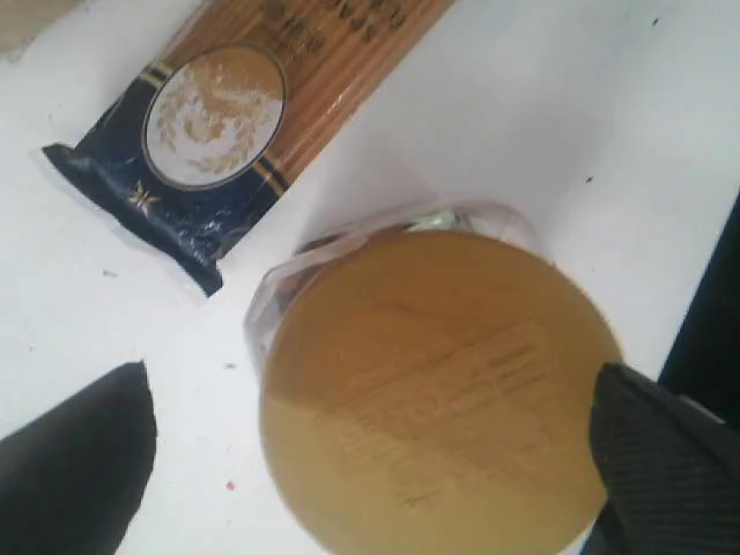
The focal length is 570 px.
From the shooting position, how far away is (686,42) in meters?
0.290

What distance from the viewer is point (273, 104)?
262 millimetres

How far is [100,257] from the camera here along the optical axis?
0.962ft

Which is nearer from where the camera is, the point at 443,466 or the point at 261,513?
the point at 443,466

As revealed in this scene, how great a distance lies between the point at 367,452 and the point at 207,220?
0.528 ft

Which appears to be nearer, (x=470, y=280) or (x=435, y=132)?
(x=470, y=280)

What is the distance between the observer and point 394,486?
0.138m

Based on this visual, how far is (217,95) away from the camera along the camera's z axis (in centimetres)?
26.1

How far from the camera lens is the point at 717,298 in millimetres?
300

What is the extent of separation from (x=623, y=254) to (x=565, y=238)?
0.031 metres

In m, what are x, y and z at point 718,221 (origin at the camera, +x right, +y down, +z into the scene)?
(0.179, -0.015, 0.293)

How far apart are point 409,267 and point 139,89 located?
188mm

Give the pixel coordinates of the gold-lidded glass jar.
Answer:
(434, 394)

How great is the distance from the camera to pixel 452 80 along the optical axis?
29.0 centimetres

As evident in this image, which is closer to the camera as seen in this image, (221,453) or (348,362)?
(348,362)

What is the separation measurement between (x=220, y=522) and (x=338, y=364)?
212 millimetres

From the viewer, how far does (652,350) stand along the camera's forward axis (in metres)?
0.296

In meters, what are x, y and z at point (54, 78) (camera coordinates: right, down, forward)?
(-0.158, -0.087, 0.289)
